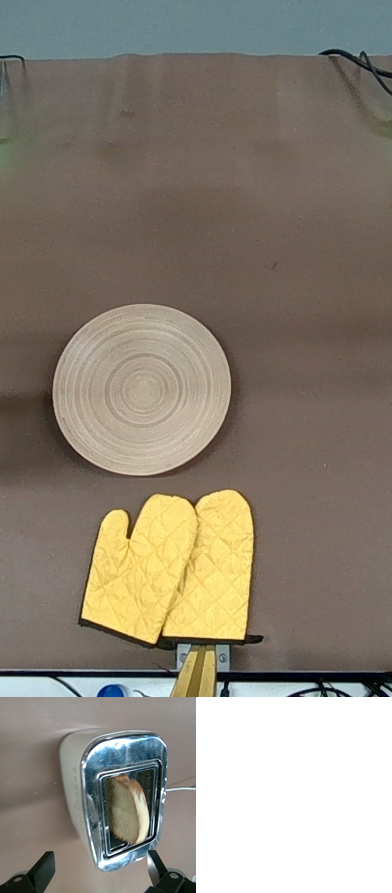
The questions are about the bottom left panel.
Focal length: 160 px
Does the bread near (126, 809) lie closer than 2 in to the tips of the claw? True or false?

false

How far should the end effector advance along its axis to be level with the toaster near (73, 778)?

about 0.080 m

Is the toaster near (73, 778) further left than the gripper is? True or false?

true

